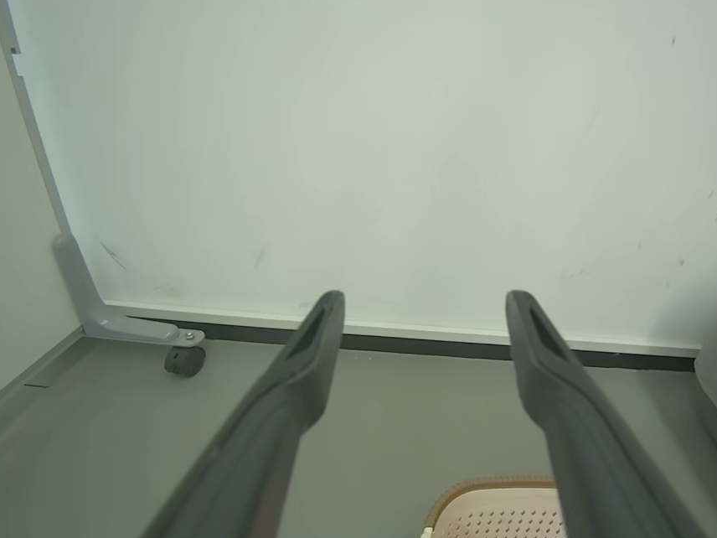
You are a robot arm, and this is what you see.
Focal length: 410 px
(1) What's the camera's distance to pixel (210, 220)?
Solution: Looks like 73.0 centimetres.
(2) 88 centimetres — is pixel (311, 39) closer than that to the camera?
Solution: yep
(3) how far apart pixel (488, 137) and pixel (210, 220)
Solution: My estimate is 47.4 centimetres.
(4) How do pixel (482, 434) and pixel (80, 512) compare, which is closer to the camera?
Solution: Looks like pixel (80, 512).
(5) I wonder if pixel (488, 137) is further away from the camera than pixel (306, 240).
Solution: nope
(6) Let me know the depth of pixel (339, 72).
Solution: Approximately 59.8 centimetres.
